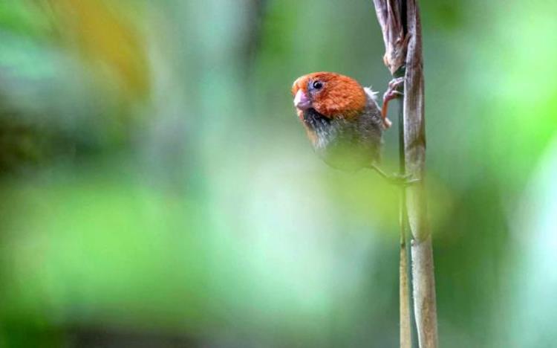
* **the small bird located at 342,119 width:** 40 mm
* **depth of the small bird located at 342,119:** 314 mm
